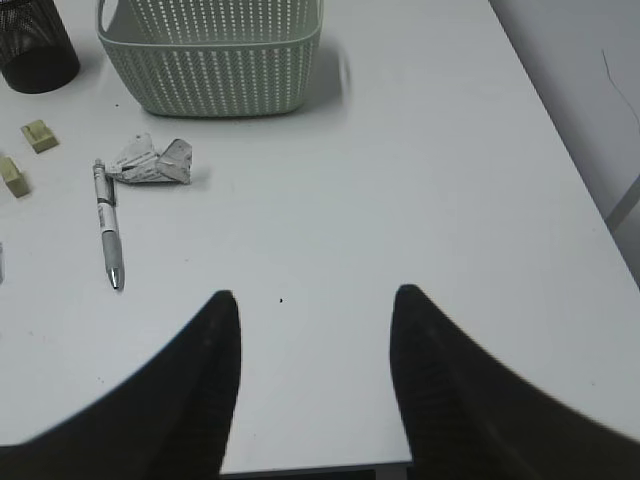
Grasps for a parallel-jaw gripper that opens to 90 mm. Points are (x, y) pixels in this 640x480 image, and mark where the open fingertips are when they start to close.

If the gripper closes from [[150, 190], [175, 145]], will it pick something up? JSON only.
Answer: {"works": true}

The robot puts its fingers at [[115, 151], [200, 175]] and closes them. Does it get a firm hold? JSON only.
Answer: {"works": true}

